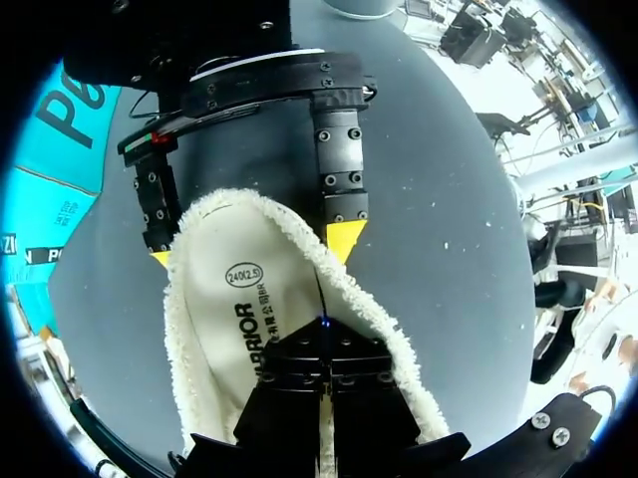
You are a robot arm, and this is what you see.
**Question:** How long would a straight line from the fleece-edged insole seen at 240,319 to the spot at pixel 331,345 be (cm)? Tell me briefly.
**Answer:** It comes to 4.7 cm.

**Question:** Let me know the depth of the fleece-edged insole seen at 240,319. Give it in cm. Tell me briefly.
**Answer:** About 9.4 cm.

**Question:** depth of the spot at pixel 260,98
Give it in cm. Tell me briefly.
**Answer:** Its depth is about 6.3 cm.

**Question:** From where this photo was taken, how far away is the spot at pixel 372,309 (cm)? Tell me briefly.
**Answer:** Approximately 8.8 cm.

